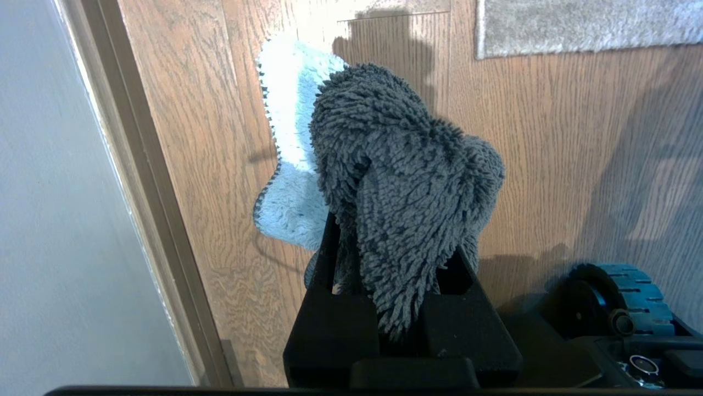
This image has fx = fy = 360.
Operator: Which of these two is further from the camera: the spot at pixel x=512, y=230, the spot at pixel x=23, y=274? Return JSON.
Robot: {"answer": "spot at pixel x=512, y=230"}
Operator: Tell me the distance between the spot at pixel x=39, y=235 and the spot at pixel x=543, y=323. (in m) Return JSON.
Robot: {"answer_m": 0.580}
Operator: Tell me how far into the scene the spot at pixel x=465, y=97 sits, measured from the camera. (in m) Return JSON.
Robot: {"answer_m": 0.436}
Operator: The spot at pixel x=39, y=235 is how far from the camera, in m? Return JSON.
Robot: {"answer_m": 0.307}
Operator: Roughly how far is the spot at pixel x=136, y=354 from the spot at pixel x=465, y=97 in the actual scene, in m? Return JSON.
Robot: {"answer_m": 0.501}
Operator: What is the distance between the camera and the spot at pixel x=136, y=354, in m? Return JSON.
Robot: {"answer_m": 0.425}
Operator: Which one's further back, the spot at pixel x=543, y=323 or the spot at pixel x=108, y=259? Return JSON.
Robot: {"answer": "spot at pixel x=543, y=323"}
